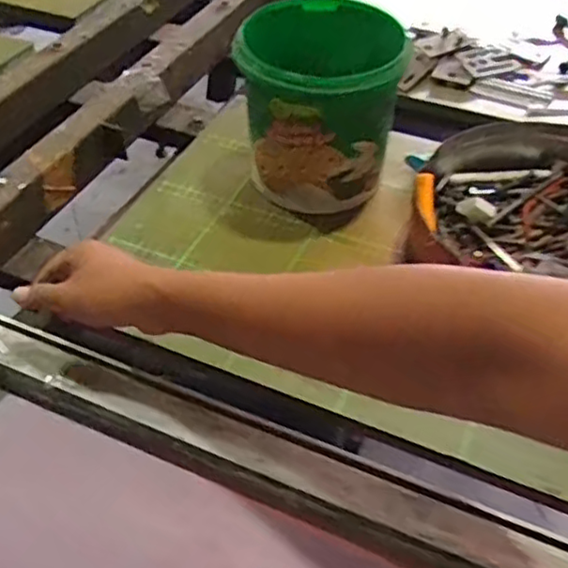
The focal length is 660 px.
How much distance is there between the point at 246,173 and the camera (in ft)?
2.393

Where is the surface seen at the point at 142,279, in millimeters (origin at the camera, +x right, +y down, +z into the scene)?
(-97, -3, 451)

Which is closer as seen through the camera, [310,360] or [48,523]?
[310,360]

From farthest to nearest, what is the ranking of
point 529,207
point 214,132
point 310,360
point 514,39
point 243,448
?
point 514,39, point 214,132, point 529,207, point 243,448, point 310,360

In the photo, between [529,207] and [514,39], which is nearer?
[529,207]

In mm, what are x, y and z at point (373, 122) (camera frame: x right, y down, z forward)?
(88, -159, 650)

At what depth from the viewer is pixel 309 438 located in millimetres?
477

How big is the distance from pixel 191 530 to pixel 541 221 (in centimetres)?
42.8

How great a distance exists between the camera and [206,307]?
1.411 feet

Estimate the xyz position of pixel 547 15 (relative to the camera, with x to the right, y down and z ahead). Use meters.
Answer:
(0.383, -0.390, 0.958)

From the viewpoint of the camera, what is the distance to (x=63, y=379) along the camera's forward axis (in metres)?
0.508

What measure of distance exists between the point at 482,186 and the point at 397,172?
9.6 cm

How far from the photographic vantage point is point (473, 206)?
0.641 metres

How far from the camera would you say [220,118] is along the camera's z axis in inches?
32.03

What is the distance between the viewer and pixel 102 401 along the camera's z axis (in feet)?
1.646

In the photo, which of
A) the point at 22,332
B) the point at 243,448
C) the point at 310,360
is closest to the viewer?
the point at 310,360

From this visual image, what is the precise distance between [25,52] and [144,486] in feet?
2.278

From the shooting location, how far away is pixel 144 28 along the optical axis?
97.0cm

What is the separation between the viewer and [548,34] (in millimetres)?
950

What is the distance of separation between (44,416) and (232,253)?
0.236 m

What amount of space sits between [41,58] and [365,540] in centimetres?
72.0

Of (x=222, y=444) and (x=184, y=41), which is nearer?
(x=222, y=444)

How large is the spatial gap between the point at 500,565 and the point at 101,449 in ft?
0.968
